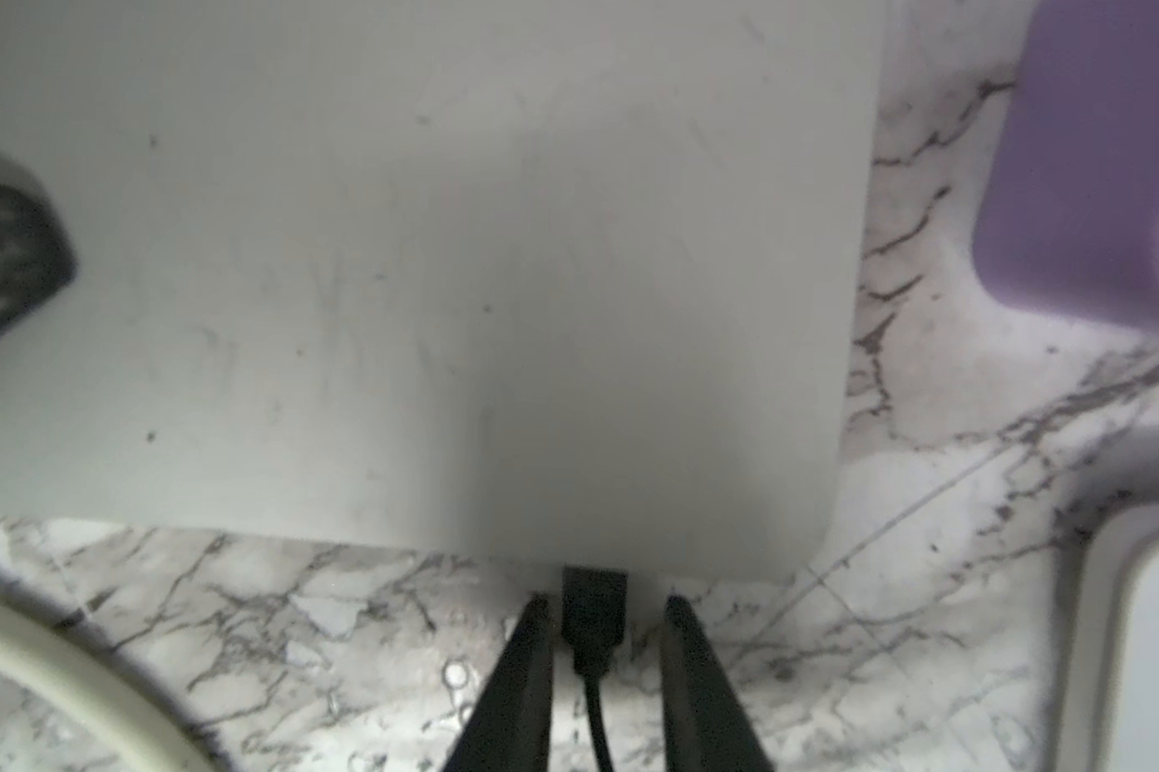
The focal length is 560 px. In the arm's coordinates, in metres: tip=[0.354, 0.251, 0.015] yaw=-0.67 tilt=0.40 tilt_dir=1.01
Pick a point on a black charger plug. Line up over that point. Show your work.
Black charger plug: at (594, 625)
Spot straight below the gripper: (614, 641)
Offset right in the image ≈ -0.002 m
Offset up in the image ≈ 0.005 m
Image right, in the arm's axes = (cos(yaw), sin(yaw)) = (cos(-0.67), sin(-0.67)) = (0.784, -0.621)
Image up, in the arm's axes = (-sin(yaw), cos(yaw)) = (0.621, 0.784)
Move = offset right × image right + offset up × image up = -0.002 × (0.784, -0.621) + 0.005 × (0.621, 0.784) = (0.002, 0.005) m
New position = tip + move = (0.354, 0.251) + (0.002, 0.005) = (0.356, 0.256) m
Length of the move = √(0.002² + 0.005²) = 0.005 m
Lined up before moving (within 0.02 m)? 0.005 < 0.02, so yes
